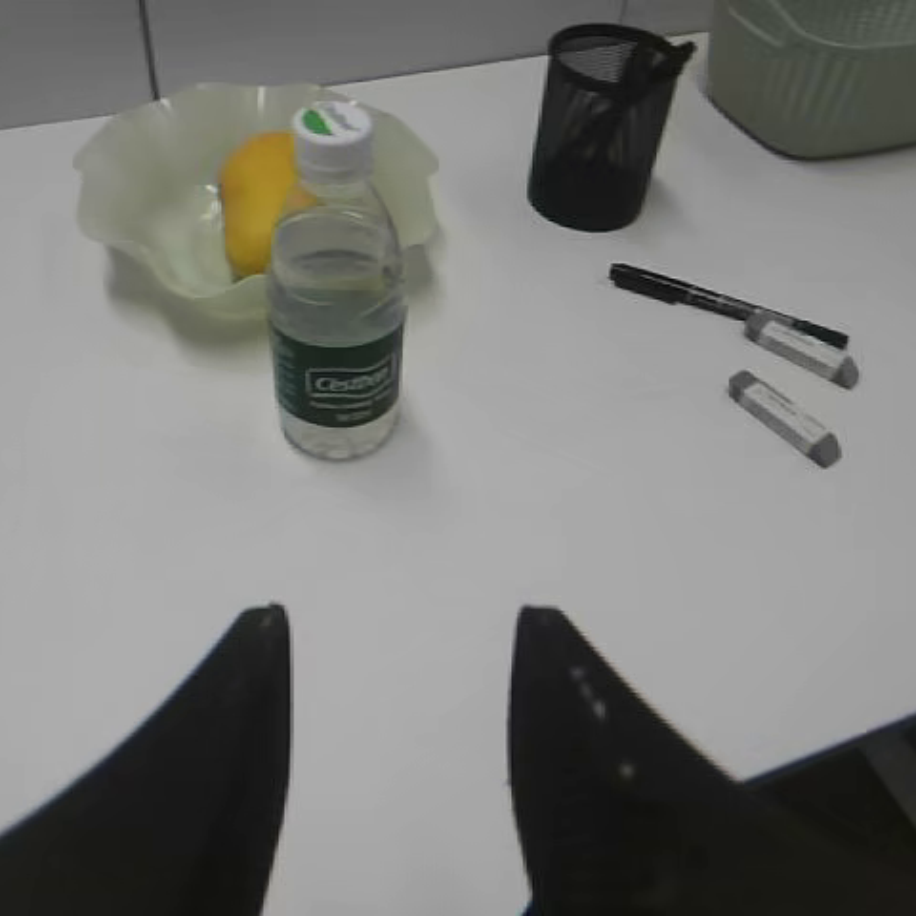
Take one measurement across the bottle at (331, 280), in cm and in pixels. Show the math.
Actual size: about 5.8 cm
Opposite edges: (267, 284), (401, 276)
Size in pixels = sqrt((401 - 267)^2 + (284 - 276)^2) = 134 px
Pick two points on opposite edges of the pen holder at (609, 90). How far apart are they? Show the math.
Actual size: about 7.4 cm
Opposite edges: (540, 112), (658, 142)
Size in pixels = sqrt((658 - 540)^2 + (142 - 112)^2) = 122 px
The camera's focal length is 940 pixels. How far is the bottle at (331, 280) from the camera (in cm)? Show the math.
Distance = focal length * actual size / size in pixels = 940 * 5.8 / 134 = 40.7 cm
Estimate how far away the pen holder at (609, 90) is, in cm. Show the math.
Distance = focal length * actual size / size in pixels = 940 * 7.4 / 122 = 57.0 cm
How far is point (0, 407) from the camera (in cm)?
48.1
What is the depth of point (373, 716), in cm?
37.5
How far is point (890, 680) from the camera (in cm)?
39.7
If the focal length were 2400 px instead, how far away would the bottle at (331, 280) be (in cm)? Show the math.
Distance = focal length * actual size / size in pixels = 2400 * 5.8 / 134 = 103.9 cm
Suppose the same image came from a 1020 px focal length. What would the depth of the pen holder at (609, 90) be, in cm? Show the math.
Distance = focal length * actual size / size in pixels = 1020 * 7.4 / 122 = 61.9 cm
